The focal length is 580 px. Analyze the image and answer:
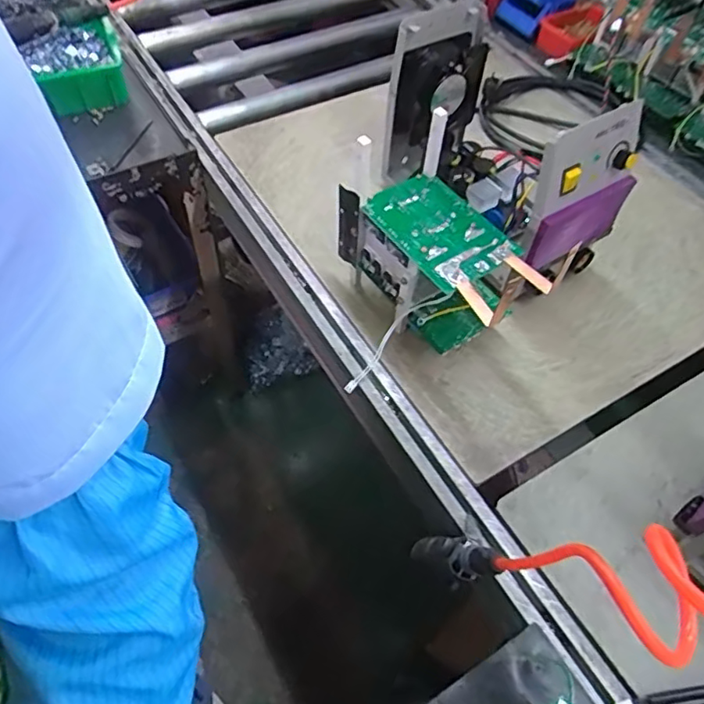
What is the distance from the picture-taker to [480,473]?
62.9 cm

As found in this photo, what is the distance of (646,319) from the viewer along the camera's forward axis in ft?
2.478

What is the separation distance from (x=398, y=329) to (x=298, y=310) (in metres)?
0.139

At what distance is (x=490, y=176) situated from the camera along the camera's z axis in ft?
2.593

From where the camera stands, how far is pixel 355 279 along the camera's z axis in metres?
0.762

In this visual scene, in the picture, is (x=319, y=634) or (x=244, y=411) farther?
(x=244, y=411)

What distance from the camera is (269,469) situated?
1342 millimetres

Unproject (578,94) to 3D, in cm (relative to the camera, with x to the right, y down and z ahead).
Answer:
(41.2, -46.8, 105.1)

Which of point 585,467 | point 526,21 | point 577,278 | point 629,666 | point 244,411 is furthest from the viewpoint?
point 244,411

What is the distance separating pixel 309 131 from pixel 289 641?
96.4cm

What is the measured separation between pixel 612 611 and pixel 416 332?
13.95 inches

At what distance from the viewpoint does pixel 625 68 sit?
1061mm

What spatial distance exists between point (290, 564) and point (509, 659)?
0.776m

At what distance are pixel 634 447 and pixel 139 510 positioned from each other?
57.3 cm

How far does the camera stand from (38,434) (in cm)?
21.7

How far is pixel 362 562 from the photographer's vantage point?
46.63 inches

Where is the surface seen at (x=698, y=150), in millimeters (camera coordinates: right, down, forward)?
(558, -325, 933)

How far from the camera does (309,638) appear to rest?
1.145 m

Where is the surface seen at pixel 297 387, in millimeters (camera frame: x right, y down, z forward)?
(-142, 93, 1497)

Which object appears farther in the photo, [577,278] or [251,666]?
[251,666]

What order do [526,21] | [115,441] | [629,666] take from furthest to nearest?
[526,21] > [629,666] > [115,441]

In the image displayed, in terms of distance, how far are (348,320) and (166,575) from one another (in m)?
0.466

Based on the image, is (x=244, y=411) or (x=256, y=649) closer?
(x=256, y=649)
